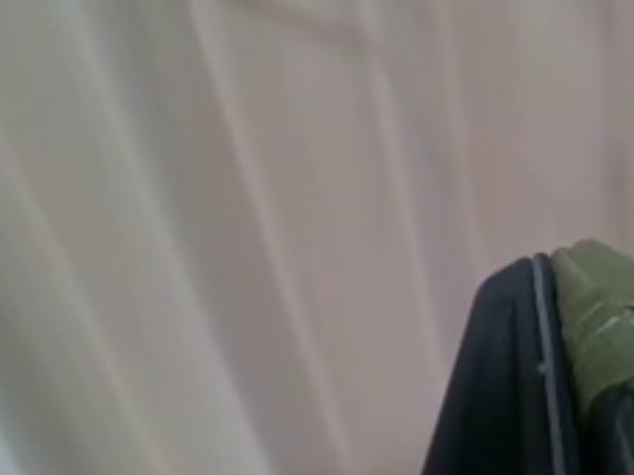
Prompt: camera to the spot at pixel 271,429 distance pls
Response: 33.1 inches.

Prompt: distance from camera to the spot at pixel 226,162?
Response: 29.4 inches.

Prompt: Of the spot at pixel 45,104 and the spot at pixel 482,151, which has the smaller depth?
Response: The spot at pixel 45,104.

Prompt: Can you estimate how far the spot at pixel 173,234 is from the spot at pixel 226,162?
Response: 2.8 inches.

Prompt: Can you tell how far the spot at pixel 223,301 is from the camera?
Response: 30.3 inches.

